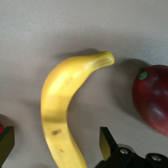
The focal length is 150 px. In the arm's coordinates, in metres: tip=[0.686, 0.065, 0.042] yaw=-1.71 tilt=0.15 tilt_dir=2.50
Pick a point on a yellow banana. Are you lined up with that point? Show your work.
Yellow banana: at (59, 108)
Where the gripper would land: (57, 130)
Gap right in the picture: about 0.002 m
Gap up in the picture: about 0.028 m
Picture right, in the arm's axes = (cos(yaw), sin(yaw)) = (cos(-1.71), sin(-1.71)) = (-0.139, -0.990)
Picture up, in the arm's axes = (-sin(yaw), cos(yaw)) = (0.990, -0.139)
Move = gap right * picture right + gap up * picture up = 0.002 * (-0.139, -0.990) + 0.028 * (0.990, -0.139) = (0.027, -0.006) m
New position = tip + move = (0.686, 0.065) + (0.027, -0.006) = (0.713, 0.059) m
Length of the move = sqrt(0.027^2 + (-0.006)^2) = 0.028 m
Lined up (within 0.02 m)? 0.028 >= 0.02, so no
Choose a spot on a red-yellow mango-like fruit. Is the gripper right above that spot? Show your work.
Red-yellow mango-like fruit: at (162, 100)
Where the gripper would land: (57, 130)
Gap right in the picture: about 0.105 m
Gap up in the picture: about 0.045 m
Picture right, in the arm's axes = (cos(yaw), sin(yaw)) = (cos(-1.71), sin(-1.71)) = (-0.139, -0.990)
Picture up, in the arm's axes = (-sin(yaw), cos(yaw)) = (0.990, -0.139)
Move = gap right * picture right + gap up * picture up = 0.105 * (-0.139, -0.990) + 0.045 * (0.990, -0.139) = (0.030, -0.110) m
New position = tip + move = (0.686, 0.065) + (0.030, -0.110) = (0.716, -0.045) m
Length of the move = sqrt(0.030^2 + (-0.110)^2) = 0.114 m
Lined up (within 0.02 m)? 0.114 >= 0.02, so no
